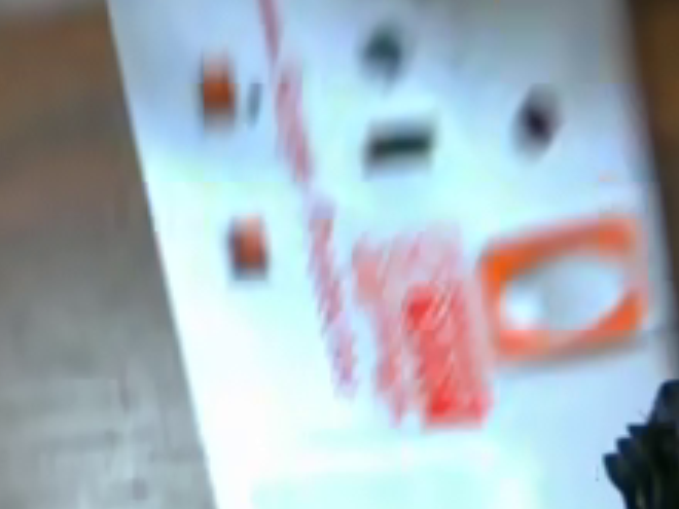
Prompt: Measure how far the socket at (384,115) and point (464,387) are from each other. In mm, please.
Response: around 39 mm

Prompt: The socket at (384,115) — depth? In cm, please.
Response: around 13.8 cm

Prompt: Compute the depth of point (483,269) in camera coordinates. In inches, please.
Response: around 5.6 in

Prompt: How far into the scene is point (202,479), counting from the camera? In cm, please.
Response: around 18.1 cm

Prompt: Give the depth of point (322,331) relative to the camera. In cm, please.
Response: around 14.6 cm

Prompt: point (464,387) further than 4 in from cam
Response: yes

